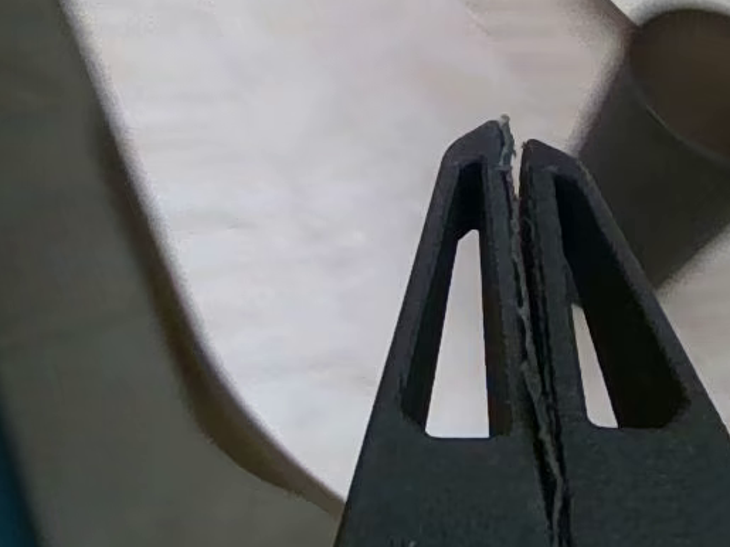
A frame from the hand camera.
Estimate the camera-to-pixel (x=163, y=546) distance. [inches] 44.4 inches
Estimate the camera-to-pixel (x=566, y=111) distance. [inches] 18.0 inches
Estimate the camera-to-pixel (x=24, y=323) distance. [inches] 48.5 inches
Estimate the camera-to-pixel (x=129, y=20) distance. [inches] 17.1 inches
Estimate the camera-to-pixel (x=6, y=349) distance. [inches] 47.5 inches
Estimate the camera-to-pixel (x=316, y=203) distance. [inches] 15.7 inches
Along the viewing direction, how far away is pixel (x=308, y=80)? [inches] 17.1 inches
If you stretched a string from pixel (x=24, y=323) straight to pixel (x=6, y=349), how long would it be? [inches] 1.7 inches
